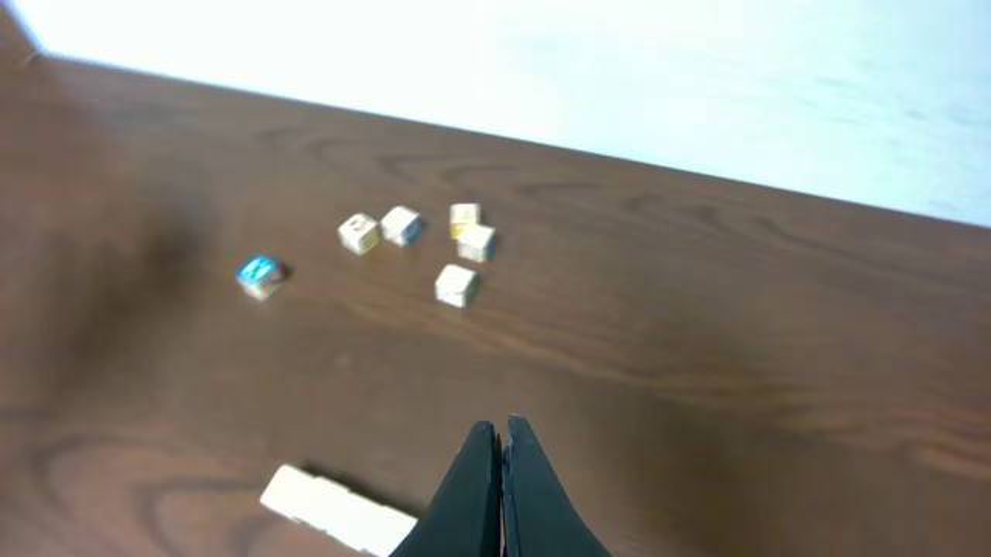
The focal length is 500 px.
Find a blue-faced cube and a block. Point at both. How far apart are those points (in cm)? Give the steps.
Blue-faced cube: at (259, 276), depth ≈ 52.3 cm
Block: at (360, 229), depth ≈ 56.9 cm
Offset across the image ≈ 10.8 cm
Depth offset = 56.9 - 52.3 = 4.6 cm
Total distance = √(offset across the image² + depth offset²) = √(10.8² + 4.6²) = 11.7 cm
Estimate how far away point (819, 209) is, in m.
0.638
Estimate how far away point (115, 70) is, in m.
0.839
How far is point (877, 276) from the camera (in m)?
0.569
